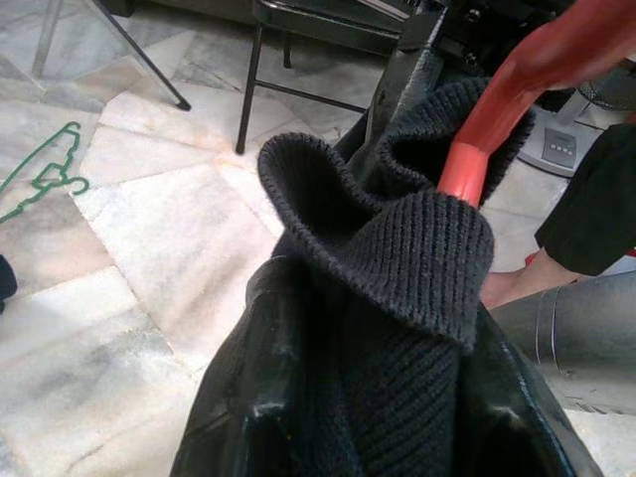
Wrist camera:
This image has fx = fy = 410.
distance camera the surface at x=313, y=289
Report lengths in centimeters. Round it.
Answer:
8 centimeters.
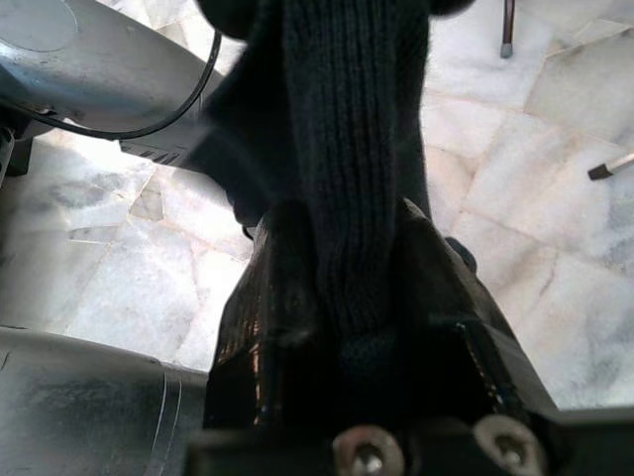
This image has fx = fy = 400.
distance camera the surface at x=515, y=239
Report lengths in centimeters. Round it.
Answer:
81 centimeters.
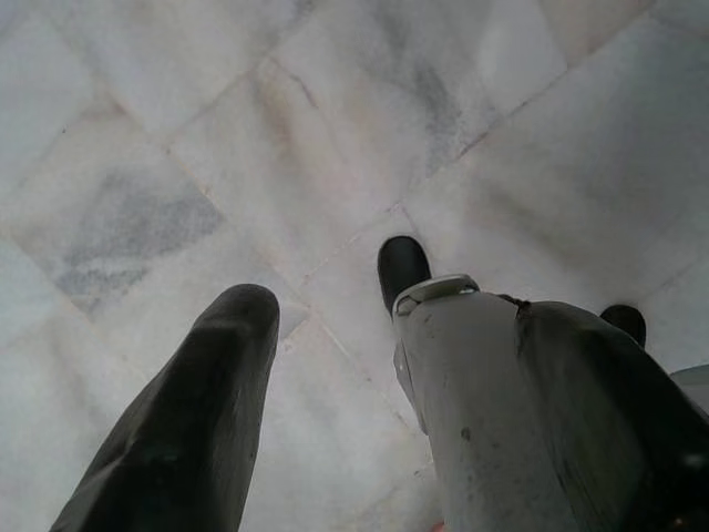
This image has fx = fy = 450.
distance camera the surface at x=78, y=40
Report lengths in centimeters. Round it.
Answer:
64 centimeters.
